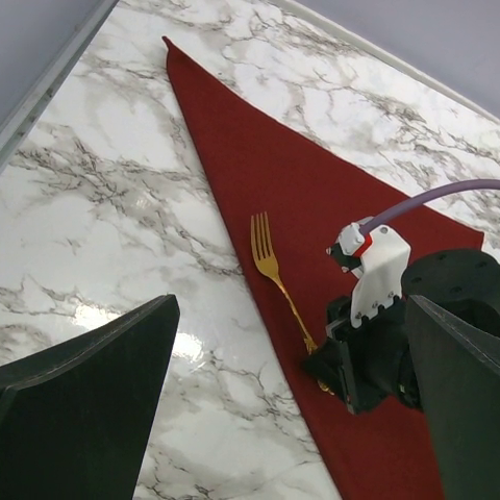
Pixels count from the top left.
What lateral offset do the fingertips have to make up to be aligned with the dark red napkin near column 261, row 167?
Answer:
5 centimeters left.
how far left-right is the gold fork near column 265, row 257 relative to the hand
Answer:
4 centimeters left.
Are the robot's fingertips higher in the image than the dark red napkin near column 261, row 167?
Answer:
No.
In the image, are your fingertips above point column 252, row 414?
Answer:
Yes.
